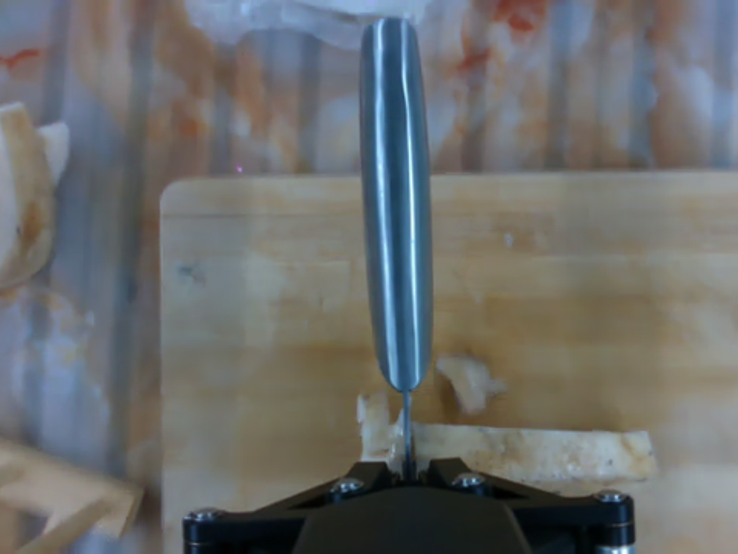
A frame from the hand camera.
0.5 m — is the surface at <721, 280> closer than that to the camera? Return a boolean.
True
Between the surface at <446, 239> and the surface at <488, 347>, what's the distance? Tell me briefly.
~0.053 m
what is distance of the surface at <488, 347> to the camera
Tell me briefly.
It's 0.312 m away.
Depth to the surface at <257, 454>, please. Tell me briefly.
Its depth is about 0.314 m.
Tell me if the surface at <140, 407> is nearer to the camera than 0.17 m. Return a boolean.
False
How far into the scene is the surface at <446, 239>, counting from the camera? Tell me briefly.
That's 0.316 m.
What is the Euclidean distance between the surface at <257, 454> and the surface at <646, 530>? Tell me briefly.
Best guess: 0.178 m.
